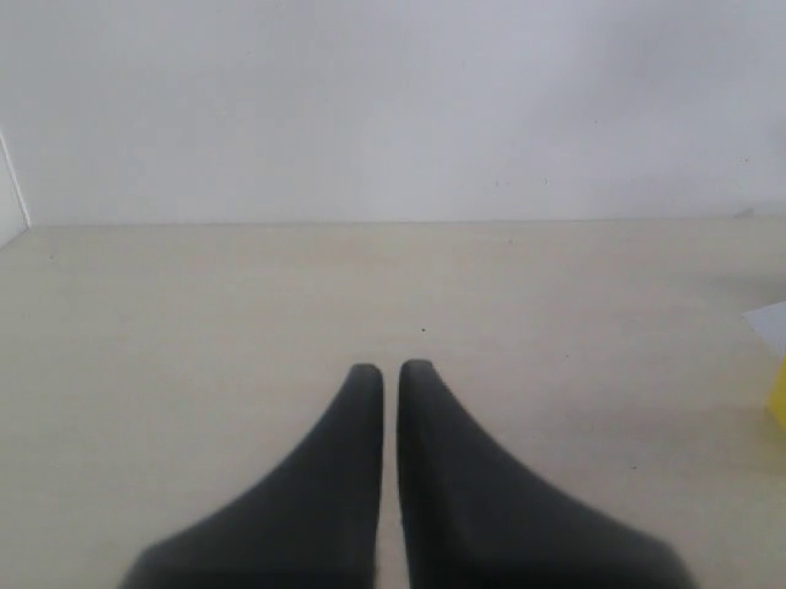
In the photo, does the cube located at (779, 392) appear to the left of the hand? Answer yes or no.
no
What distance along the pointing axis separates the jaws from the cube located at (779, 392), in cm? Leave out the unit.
25.8
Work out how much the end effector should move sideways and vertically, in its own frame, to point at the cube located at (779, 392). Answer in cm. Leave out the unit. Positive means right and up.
(26.2, -15.3)
